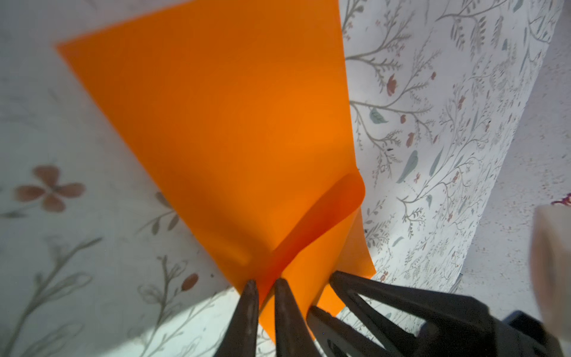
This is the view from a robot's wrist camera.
fingertip distance (the thin bright orange paper sheet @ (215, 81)) (inches) = 3.4
